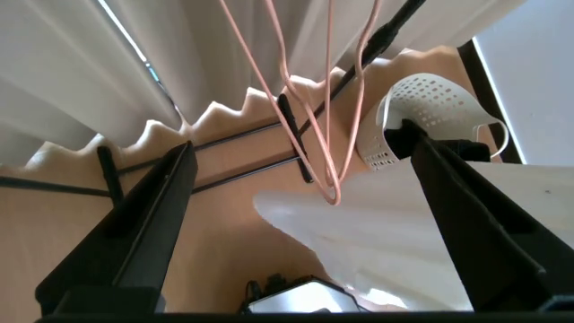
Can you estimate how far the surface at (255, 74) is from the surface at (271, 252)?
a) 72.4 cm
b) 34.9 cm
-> a
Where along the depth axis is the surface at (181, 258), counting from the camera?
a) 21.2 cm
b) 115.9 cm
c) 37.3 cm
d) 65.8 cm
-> b
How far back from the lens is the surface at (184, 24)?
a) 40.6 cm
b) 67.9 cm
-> b
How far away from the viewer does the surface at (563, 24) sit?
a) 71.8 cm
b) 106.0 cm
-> b
